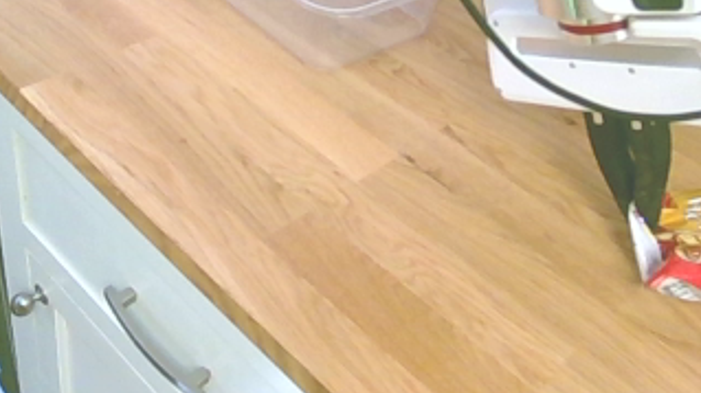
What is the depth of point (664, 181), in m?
0.58
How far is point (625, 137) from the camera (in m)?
0.59
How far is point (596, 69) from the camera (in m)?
0.56
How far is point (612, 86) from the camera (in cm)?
55.7
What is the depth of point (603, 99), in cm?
56.7
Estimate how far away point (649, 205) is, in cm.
58.3
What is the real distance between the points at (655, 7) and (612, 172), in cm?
15.2
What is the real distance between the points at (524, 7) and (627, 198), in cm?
15.3
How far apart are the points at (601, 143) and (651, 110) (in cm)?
6.1
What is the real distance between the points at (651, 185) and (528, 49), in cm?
12.3
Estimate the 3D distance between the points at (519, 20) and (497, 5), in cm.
2.2
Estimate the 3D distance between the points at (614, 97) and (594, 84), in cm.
1.6
